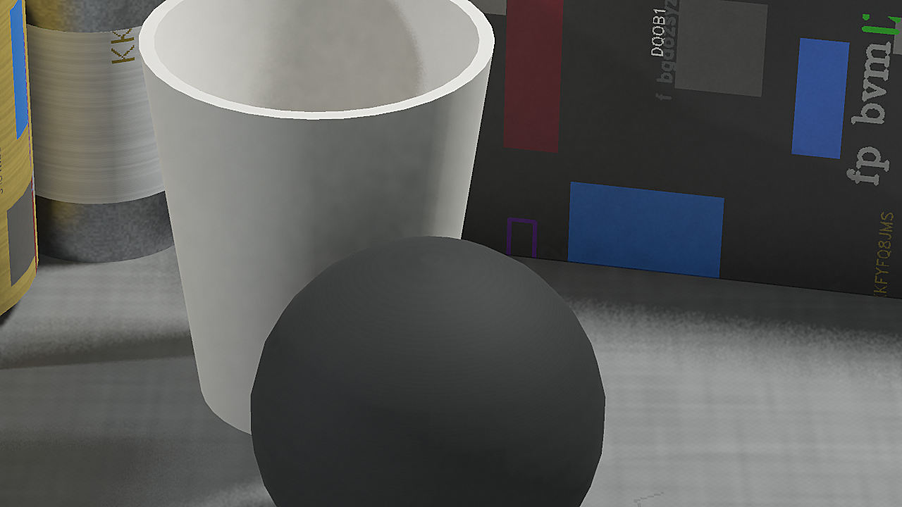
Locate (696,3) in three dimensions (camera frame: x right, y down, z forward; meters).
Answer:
(0.052, -0.053, 0.706)

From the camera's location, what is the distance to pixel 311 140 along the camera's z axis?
0.631 meters

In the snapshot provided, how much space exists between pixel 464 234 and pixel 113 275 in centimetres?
7.9

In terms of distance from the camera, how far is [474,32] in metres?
0.665

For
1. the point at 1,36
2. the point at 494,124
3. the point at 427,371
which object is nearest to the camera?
the point at 427,371

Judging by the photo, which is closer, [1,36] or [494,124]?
[1,36]

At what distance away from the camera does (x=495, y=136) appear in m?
0.731

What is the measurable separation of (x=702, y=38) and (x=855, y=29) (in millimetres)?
33

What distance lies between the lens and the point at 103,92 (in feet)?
2.361

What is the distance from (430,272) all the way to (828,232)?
0.489 feet

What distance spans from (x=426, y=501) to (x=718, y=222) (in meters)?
0.158

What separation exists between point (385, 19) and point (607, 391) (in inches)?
3.57

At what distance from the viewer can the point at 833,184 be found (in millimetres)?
721

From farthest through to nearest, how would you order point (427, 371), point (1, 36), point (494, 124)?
point (494, 124) → point (1, 36) → point (427, 371)

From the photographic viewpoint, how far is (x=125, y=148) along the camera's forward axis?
0.728m

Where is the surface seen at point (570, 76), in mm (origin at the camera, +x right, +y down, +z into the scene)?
(26, -38, 720)

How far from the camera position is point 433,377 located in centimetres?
59.3

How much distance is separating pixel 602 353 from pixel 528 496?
0.369 ft

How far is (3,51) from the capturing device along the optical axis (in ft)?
2.242

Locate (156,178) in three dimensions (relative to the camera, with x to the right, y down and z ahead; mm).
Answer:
(-65, -17, 736)

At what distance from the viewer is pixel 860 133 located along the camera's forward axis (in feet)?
2.341
